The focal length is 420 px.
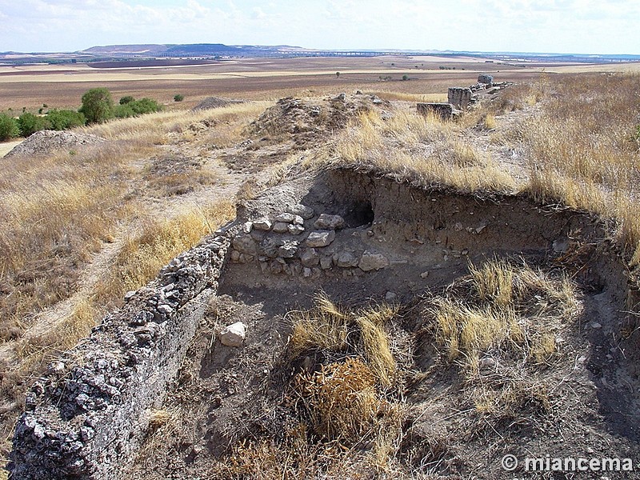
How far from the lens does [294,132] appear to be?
1672 centimetres

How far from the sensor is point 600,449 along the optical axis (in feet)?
10.2

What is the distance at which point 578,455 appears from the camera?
3121 millimetres

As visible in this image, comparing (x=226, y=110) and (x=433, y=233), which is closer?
(x=433, y=233)

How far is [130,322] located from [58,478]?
63.8 inches

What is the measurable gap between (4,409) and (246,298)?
10.4ft

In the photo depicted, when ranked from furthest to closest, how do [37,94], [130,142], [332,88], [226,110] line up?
1. [37,94]
2. [332,88]
3. [226,110]
4. [130,142]

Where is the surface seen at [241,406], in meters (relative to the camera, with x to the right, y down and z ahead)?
(-0.87, 1.83, 4.67)

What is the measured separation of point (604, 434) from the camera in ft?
10.4

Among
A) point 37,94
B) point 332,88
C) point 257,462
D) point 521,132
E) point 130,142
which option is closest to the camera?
point 257,462

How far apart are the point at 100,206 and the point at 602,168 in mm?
11027

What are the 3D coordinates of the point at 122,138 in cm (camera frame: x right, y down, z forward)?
(-962, -494, 2070)

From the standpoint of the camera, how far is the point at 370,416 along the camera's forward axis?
4027 mm

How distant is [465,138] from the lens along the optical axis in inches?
335

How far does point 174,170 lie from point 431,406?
12832 mm

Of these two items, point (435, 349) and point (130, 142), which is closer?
point (435, 349)

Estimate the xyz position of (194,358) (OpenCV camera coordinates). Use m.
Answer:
(-1.57, 1.49, 5.31)

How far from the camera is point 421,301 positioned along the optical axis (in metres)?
5.13

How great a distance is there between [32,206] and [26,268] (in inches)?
120

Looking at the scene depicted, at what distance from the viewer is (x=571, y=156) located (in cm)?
631

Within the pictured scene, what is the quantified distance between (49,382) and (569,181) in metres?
6.15

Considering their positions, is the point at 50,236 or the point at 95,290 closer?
the point at 95,290

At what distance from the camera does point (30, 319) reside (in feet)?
22.9
